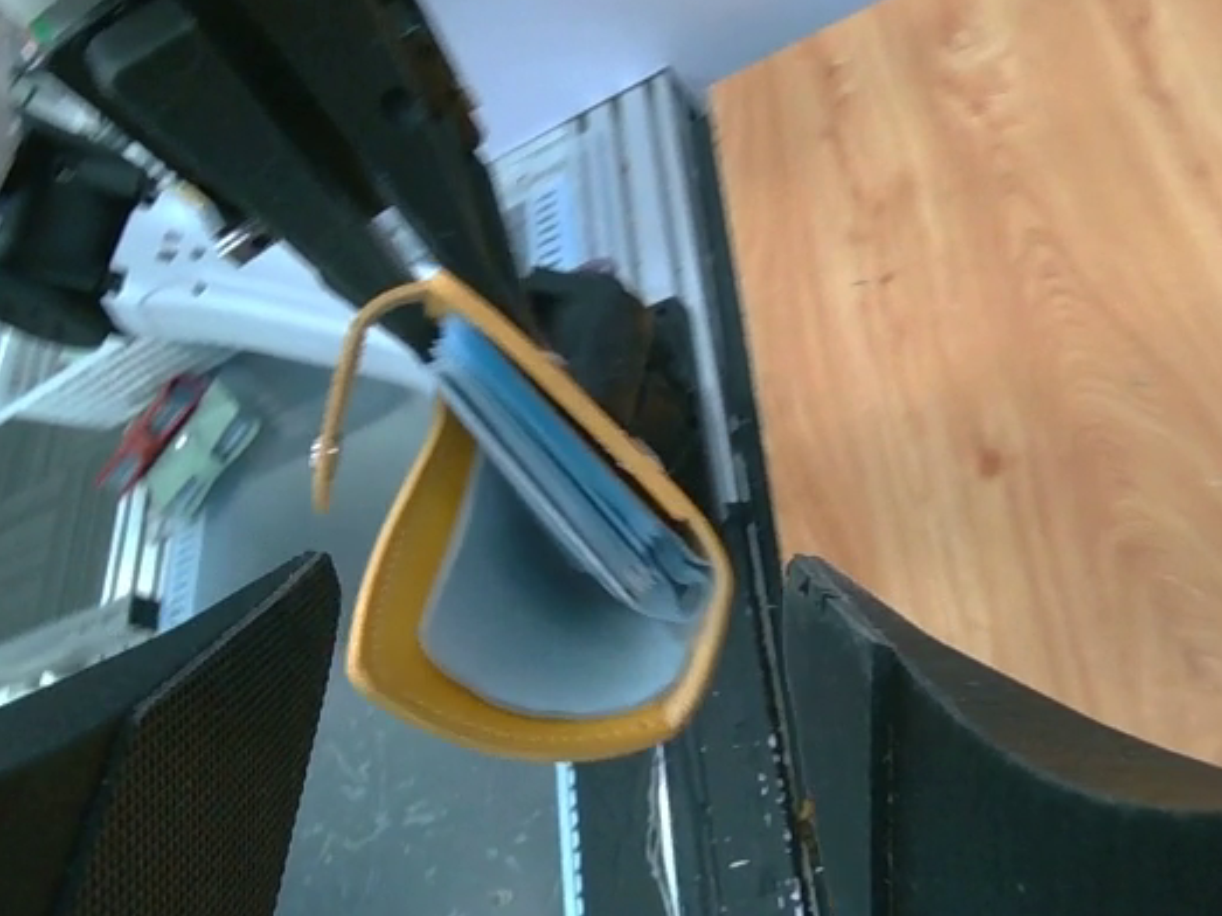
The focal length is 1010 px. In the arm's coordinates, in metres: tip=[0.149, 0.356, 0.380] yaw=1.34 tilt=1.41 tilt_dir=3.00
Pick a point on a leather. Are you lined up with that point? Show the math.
Leather: pixel (400, 676)
Going straight down, the gripper lands at: (663, 641)
Offset right in the image ≈ -0.033 m
Offset up in the image ≈ -0.010 m
Image right, in the arm's axes = (cos(yaw), sin(yaw)) = (cos(1.34), sin(1.34)) = (0.229, 0.973)
Image up, in the arm's axes = (-sin(yaw), cos(yaw)) = (-0.973, 0.229)
Move = offset right × image right + offset up × image up = -0.033 × (0.229, 0.973) + (-0.010) × (-0.973, 0.229) = (0.002, -0.034) m
Target = tip + move = (0.149, 0.356) + (0.002, -0.034) = (0.151, 0.322) m
Distance to move = √(0.002² + (-0.034)²) = 0.034 m
Lined up (within 0.02 m)? 0.034 ≥ 0.02, so no
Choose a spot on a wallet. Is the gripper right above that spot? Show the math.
Wallet: pixel (538, 629)
Going straight down, the gripper lands at: (663, 641)
Offset right in the image ≈ -0.018 m
Offset up in the image ≈ 0.001 m
Image right, in the arm's axes = (cos(yaw), sin(yaw)) = (cos(1.34), sin(1.34)) = (0.229, 0.973)
Image up, in the arm's axes = (-sin(yaw), cos(yaw)) = (-0.973, 0.229)
Move = offset right × image right + offset up × image up = -0.018 × (0.229, 0.973) + 0.001 × (-0.973, 0.229) = (-0.005, -0.017) m
Target = tip + move = (0.149, 0.356) + (-0.005, -0.017) = (0.144, 0.339) m
Distance to move = √((-0.005)² + (-0.017)²) = 0.018 m
Lined up (within 0.02 m)? 0.018 < 0.02, so yes
